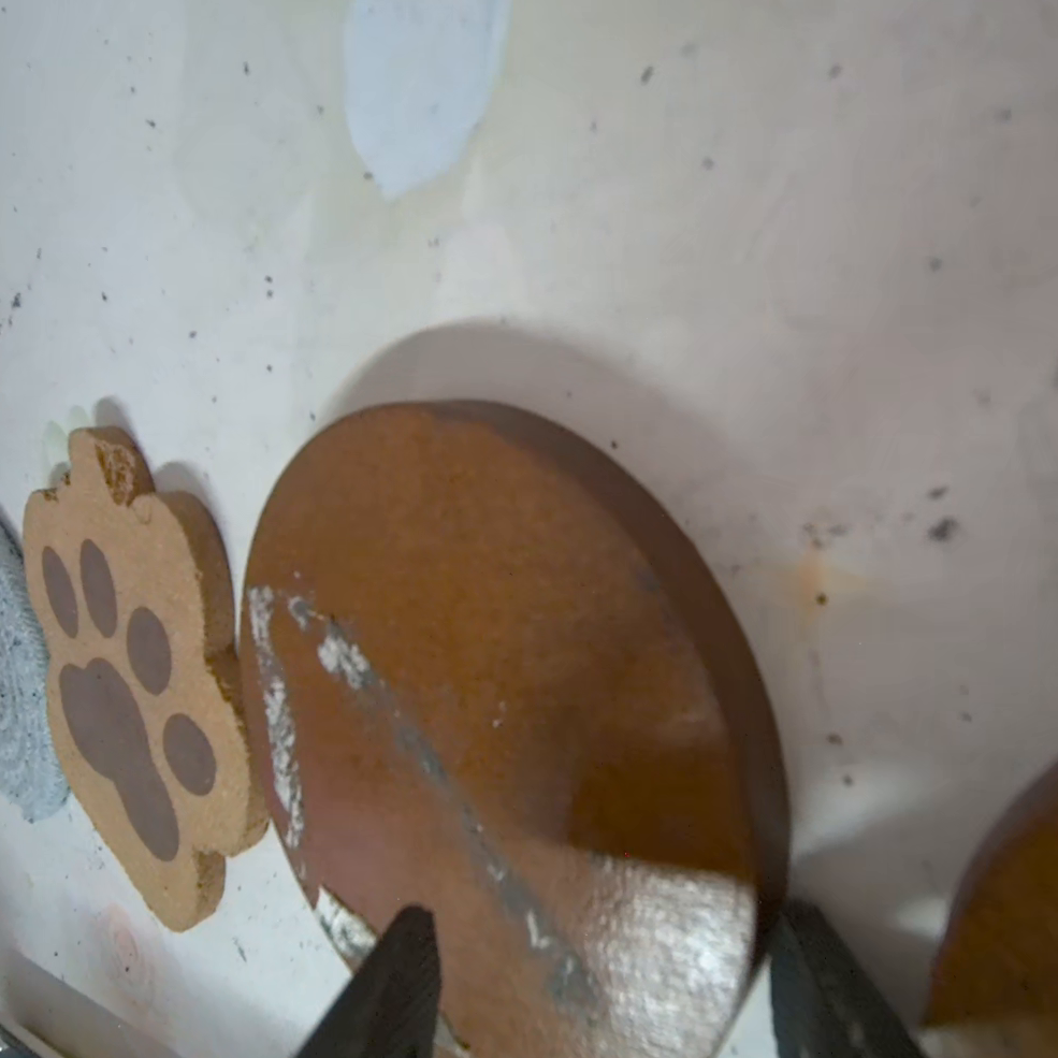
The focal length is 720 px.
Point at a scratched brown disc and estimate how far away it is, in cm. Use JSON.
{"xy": [499, 664], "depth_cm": 10.1}
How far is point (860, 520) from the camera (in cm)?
8.1
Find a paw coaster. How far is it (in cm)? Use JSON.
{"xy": [127, 569], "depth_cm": 17.7}
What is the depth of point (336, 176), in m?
0.12
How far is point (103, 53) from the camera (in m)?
0.15
